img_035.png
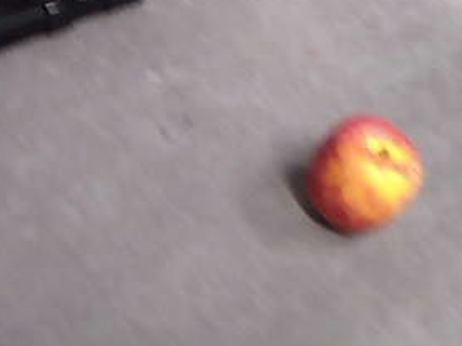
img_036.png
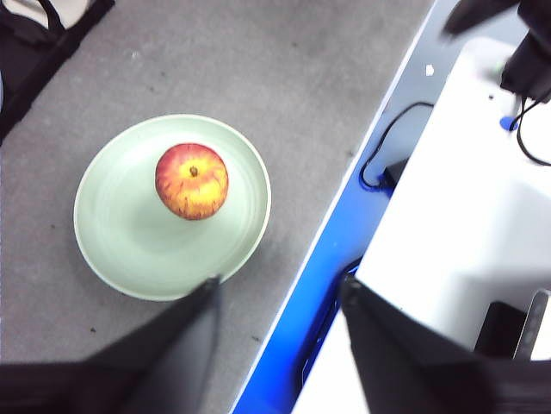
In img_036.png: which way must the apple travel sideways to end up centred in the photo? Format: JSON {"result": "right"}
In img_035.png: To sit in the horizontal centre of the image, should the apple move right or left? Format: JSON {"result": "left"}
